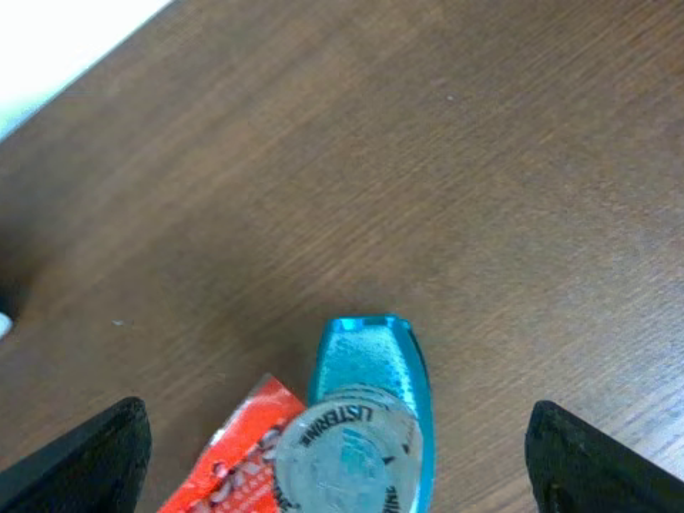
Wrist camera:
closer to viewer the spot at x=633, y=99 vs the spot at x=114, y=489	The spot at x=114, y=489.
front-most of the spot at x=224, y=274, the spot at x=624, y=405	The spot at x=624, y=405.
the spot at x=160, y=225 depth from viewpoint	0.313 m.
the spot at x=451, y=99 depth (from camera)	0.290 m.
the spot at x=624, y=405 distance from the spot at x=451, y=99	0.200 m.
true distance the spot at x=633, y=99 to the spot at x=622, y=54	0.029 m.
